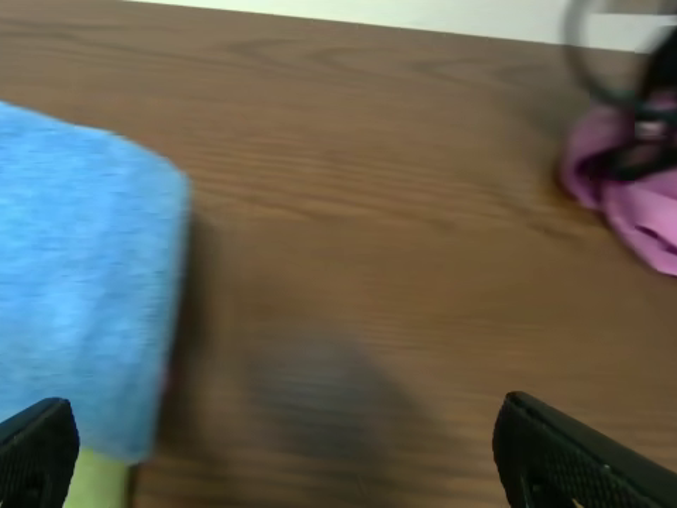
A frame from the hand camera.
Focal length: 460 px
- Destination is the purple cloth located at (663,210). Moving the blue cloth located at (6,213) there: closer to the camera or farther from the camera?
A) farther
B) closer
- A)
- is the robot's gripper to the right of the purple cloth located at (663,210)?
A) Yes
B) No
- B)
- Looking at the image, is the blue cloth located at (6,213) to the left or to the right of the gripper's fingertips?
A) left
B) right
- A)
